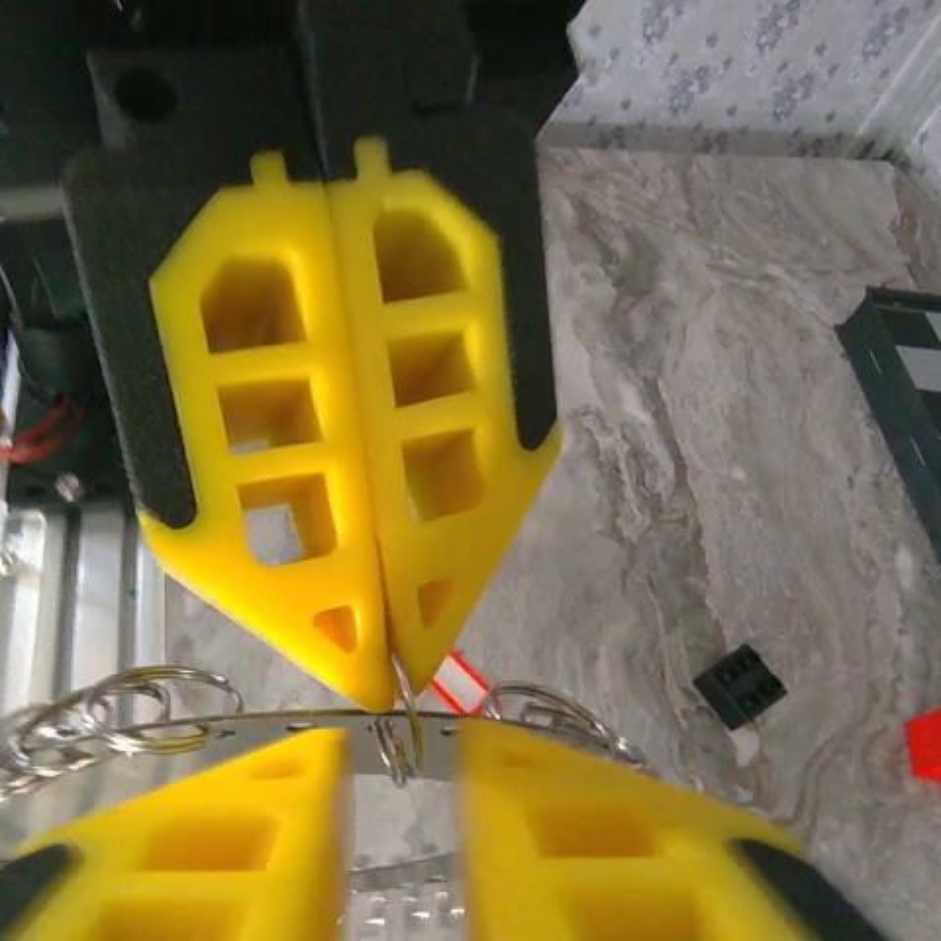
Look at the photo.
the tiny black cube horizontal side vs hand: right
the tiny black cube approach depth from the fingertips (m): 0.241
